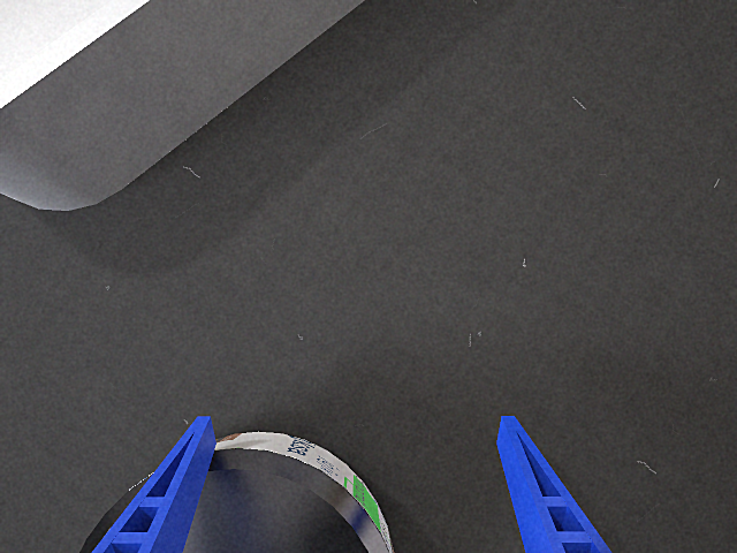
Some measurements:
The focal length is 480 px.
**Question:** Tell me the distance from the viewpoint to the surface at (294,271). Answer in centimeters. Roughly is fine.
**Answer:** I'd estimate 16 cm.

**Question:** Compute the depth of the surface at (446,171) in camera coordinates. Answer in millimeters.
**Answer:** Around 169 mm.

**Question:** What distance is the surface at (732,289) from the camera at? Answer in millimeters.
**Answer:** Approximately 165 mm.

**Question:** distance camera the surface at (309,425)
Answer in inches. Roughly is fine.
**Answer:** Maybe 6 in.

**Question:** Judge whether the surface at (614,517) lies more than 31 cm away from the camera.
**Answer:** no

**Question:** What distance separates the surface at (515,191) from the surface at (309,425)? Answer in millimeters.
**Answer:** My estimate is 107 mm.

